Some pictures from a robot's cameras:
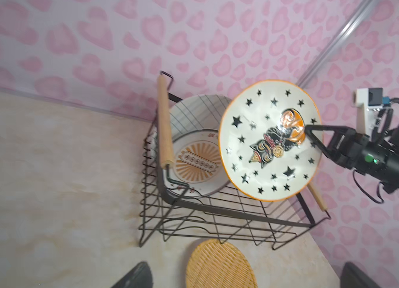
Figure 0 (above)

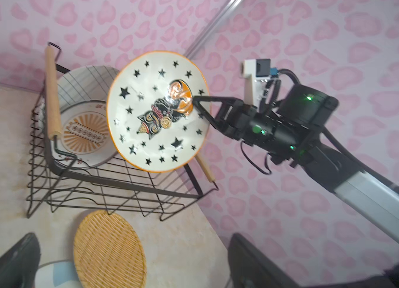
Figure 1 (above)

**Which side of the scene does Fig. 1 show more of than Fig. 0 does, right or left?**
right

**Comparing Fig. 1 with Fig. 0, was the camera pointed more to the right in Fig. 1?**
yes

